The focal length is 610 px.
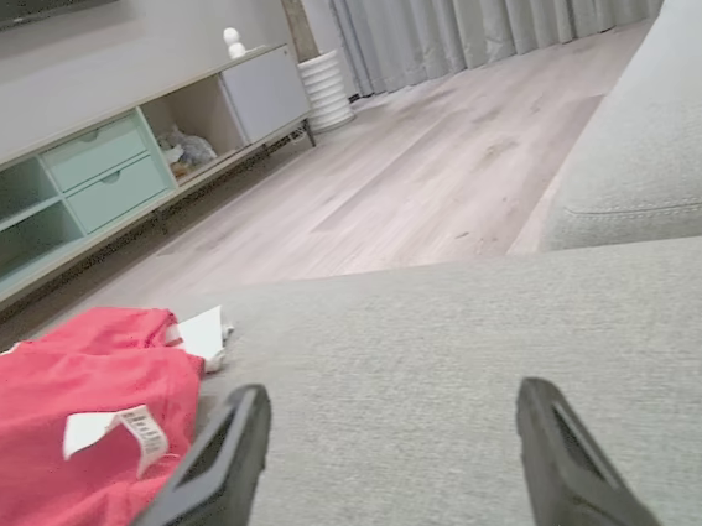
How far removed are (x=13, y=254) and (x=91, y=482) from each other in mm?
2136

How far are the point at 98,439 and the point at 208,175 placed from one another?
2.425m

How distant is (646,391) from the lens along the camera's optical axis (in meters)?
0.214

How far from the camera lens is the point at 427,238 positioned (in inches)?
59.70

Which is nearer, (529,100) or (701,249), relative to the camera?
(701,249)

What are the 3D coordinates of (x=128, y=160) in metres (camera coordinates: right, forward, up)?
(-0.786, 2.287, 0.354)

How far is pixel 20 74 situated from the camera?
236.6 cm

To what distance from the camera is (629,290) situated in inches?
11.52

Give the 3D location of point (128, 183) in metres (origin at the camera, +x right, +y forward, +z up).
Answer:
(-0.786, 2.276, 0.271)

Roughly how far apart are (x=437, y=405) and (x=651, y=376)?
85mm

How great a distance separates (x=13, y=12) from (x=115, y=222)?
2.621 ft

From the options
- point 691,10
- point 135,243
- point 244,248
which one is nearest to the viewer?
point 691,10

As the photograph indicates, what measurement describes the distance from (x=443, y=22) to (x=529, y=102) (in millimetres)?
1464

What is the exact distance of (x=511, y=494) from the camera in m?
0.192

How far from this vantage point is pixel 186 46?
117.61 inches

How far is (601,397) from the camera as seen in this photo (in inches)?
8.63

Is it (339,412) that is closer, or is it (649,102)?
(339,412)

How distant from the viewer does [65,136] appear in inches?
81.47

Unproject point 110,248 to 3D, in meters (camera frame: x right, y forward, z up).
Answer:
(-0.998, 2.644, 0.053)

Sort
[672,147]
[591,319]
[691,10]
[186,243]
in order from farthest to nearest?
[186,243] > [691,10] > [672,147] > [591,319]

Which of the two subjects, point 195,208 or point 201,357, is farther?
point 195,208

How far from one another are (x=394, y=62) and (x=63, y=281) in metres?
2.368

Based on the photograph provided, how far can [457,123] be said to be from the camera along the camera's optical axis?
99.45 inches
